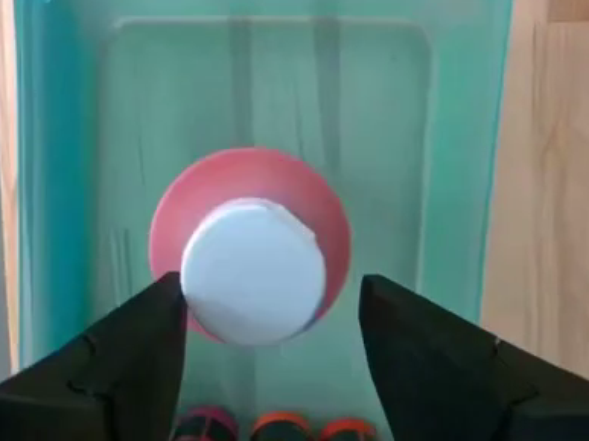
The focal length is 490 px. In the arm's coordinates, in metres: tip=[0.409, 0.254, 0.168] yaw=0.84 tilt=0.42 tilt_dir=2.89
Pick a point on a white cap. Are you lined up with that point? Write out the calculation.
White cap: at (251, 269)
Where the gripper would land: (278, 305)
Gap right in the picture: about -0.003 m
Gap up in the picture: about 0.009 m
Picture right, in the arm's axes = (cos(yaw), sin(yaw)) = (cos(0.84), sin(0.84)) = (0.667, 0.745)
Picture up, in the arm's axes = (-sin(yaw), cos(yaw)) = (-0.745, 0.667)
Move = gap right * picture right + gap up * picture up = -0.003 * (0.667, 0.745) + 0.009 * (-0.745, 0.667) = (-0.009, 0.004) m
Goal = tip + move = (0.409, 0.254) + (-0.009, 0.004) = (0.400, 0.258) m
Distance to move = sqrt((-0.009)^2 + 0.004^2) = 0.010 m
Lined up (within 0.02 m)? 0.010 < 0.02, so yes
